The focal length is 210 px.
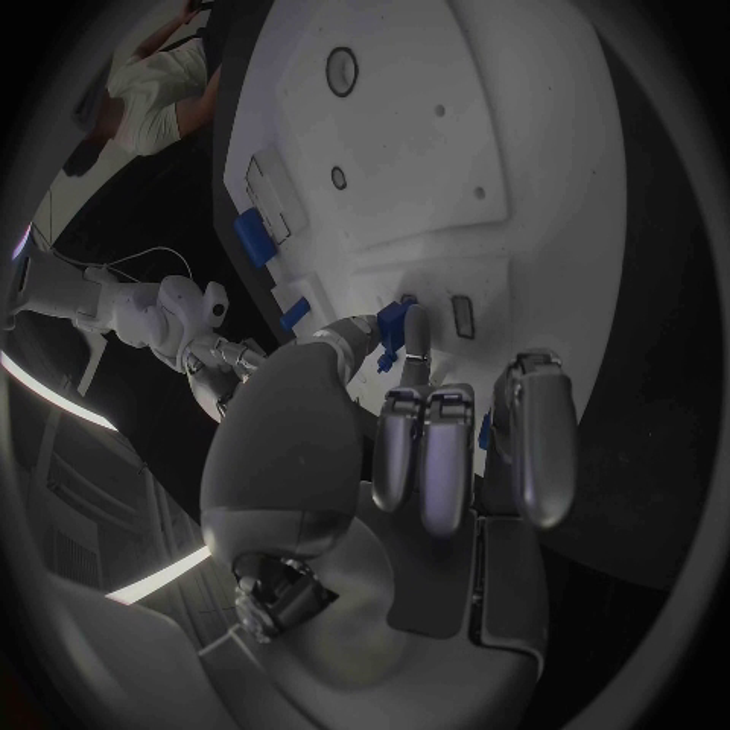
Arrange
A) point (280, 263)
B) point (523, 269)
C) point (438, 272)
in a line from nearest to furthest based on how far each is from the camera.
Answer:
point (523, 269) → point (438, 272) → point (280, 263)

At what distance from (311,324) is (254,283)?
271 mm

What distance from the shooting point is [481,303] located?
0.308 ft

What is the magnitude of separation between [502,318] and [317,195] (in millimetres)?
146

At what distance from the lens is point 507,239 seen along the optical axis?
0.073 m

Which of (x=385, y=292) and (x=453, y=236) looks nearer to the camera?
(x=453, y=236)

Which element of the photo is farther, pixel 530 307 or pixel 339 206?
pixel 339 206

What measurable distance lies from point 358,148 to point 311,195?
7.0cm

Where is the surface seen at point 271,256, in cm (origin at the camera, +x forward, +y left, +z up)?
(22.8, 12.1, 11.1)

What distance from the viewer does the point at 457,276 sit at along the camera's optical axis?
0.096 m

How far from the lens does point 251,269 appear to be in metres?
0.382

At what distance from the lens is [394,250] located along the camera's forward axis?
0.403ft

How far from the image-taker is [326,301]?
0.712 ft

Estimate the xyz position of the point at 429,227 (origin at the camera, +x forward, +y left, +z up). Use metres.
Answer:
(0.090, -0.030, 0.055)

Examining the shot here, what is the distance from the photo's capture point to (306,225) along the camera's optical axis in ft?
0.546

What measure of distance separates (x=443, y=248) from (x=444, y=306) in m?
0.027

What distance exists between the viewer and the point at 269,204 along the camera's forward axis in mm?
154
